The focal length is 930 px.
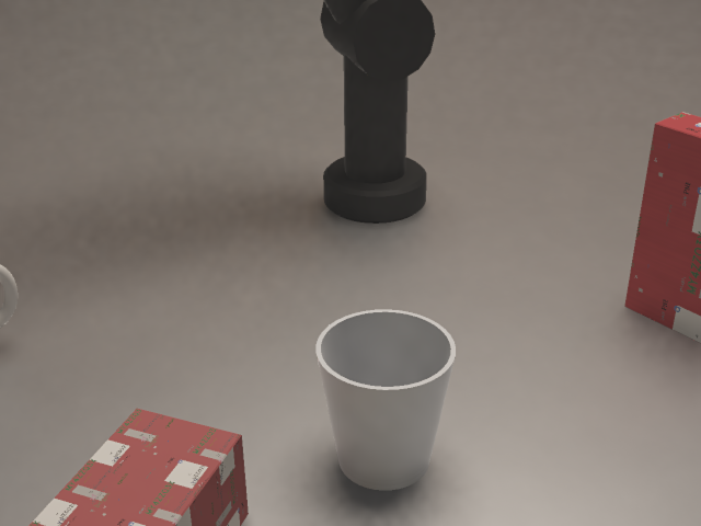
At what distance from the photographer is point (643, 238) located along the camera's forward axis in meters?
0.74

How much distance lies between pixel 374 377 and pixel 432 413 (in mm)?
71

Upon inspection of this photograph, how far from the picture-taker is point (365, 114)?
884 mm

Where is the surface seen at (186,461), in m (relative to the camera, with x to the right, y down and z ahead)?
(-0.093, 0.112, 0.523)

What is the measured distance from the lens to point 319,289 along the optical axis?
810 mm

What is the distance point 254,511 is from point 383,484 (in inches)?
3.27

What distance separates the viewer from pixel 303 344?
737 mm

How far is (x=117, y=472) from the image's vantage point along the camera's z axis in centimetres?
51.6

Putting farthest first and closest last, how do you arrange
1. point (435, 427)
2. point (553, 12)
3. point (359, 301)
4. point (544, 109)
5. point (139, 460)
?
point (553, 12) > point (544, 109) > point (359, 301) > point (435, 427) > point (139, 460)

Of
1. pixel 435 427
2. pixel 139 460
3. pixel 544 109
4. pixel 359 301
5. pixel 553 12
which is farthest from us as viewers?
pixel 553 12

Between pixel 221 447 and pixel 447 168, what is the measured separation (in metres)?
0.57

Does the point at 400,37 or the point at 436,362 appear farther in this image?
the point at 400,37

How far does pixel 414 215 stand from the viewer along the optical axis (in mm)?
935

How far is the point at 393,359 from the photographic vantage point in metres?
0.62

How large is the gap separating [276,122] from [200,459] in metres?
0.70

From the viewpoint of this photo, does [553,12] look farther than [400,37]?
Yes

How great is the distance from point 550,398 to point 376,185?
31.9 cm

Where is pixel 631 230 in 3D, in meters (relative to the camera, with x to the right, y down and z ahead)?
(0.274, -0.032, 0.903)

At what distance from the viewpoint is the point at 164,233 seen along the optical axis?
2.962 ft

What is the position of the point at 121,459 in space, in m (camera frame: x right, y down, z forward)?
(-0.130, 0.112, 0.525)

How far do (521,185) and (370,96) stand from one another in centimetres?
21.7

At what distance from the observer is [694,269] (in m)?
0.72

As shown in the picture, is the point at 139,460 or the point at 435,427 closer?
the point at 139,460
